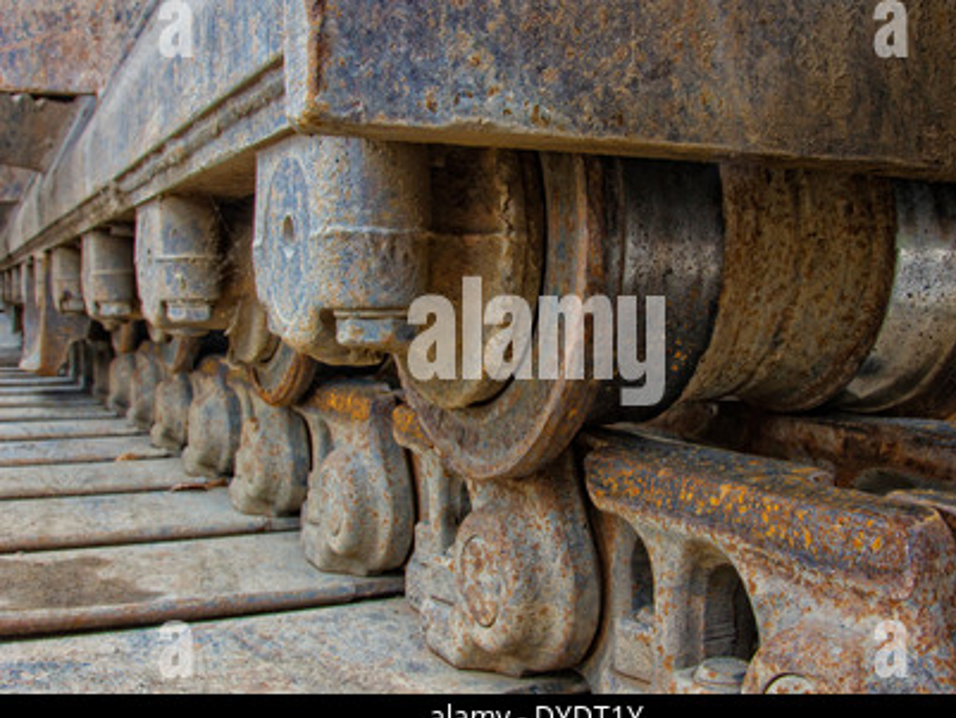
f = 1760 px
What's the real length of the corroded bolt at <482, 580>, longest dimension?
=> 46 millimetres
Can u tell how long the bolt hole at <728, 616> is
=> 44 millimetres
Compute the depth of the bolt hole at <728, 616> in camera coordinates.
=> 838 millimetres
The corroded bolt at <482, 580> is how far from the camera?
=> 921 millimetres
